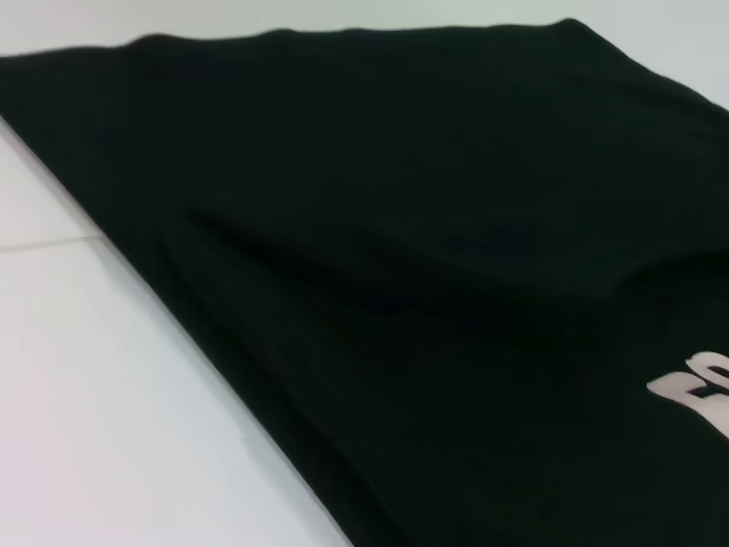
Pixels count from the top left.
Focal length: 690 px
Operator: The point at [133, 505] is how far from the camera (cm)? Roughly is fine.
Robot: 21 cm
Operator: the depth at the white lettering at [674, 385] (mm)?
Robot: 296 mm
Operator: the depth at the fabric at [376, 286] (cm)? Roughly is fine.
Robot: 31 cm
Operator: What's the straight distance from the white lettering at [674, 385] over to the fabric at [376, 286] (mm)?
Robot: 133 mm
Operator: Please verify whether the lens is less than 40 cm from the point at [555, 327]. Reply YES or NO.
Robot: YES
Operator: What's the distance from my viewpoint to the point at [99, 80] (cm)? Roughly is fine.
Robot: 40 cm
